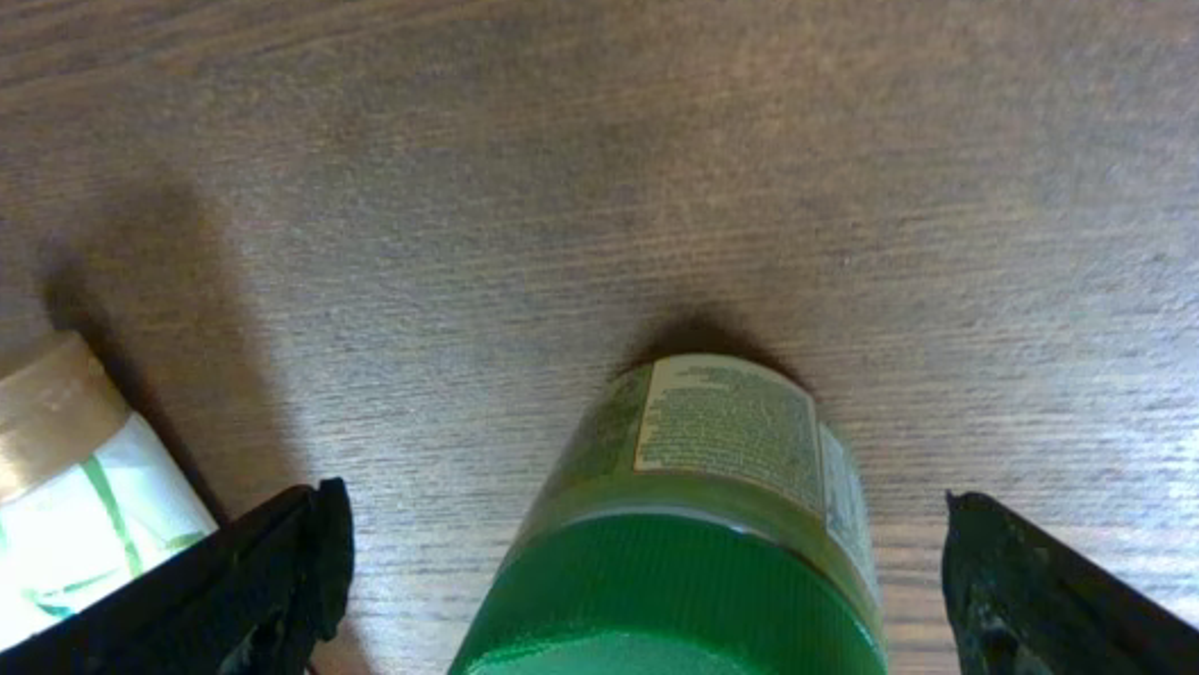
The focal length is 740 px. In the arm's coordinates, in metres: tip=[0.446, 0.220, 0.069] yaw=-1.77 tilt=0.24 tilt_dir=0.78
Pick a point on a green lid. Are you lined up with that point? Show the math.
Green lid: at (636, 594)
Where the gripper would land: (668, 406)
Gap right in the image ≈ 0.002 m
Gap up in the image ≈ -0.008 m
Image right, in the arm's axes = (cos(yaw), sin(yaw)) = (cos(-1.77), sin(-1.77)) = (-0.198, -0.980)
Image up, in the arm's axes = (-sin(yaw), cos(yaw)) = (0.980, -0.198)
Move = gap right · image right + gap up · image up = 0.002 · (-0.198, -0.980) + (-0.008) · (0.980, -0.198) = (-0.008, 0.000) m
New position = tip + move = (0.446, 0.220) + (-0.008, 0.000) = (0.438, 0.220) m
Length of the move = √((-0.008)² + 0.000²) = 0.008 m
Lined up (within 0.02 m)? 0.008 < 0.02, so yes
